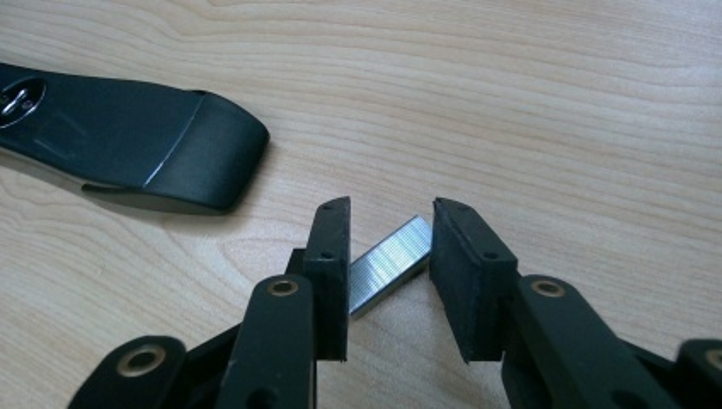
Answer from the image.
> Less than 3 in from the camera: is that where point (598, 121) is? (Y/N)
N
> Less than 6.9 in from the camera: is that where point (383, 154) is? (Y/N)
Y
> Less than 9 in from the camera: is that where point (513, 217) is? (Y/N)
Y
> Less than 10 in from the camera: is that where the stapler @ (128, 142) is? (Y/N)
Y
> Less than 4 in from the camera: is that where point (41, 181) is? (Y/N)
N
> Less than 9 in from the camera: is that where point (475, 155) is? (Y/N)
Y
